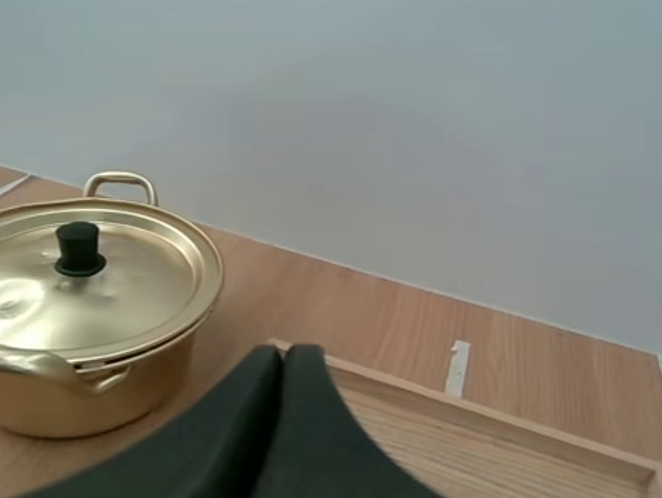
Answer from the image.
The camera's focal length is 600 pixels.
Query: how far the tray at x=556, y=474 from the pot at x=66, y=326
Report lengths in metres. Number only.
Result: 0.291
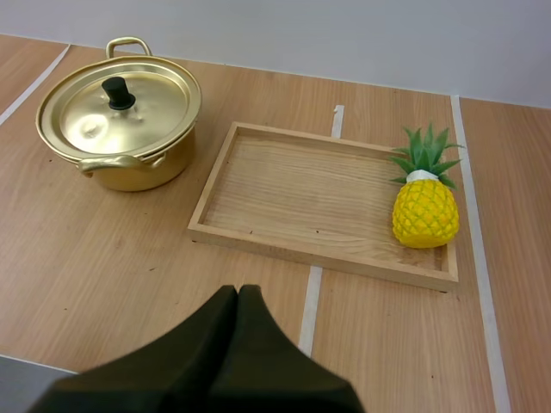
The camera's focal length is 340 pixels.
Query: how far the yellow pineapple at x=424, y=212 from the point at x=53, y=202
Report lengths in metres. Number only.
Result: 0.393
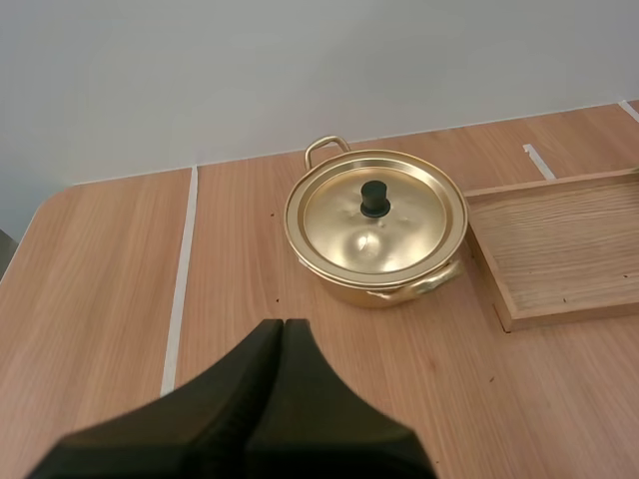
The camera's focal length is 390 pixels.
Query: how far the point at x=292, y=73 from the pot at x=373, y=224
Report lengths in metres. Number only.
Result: 0.228
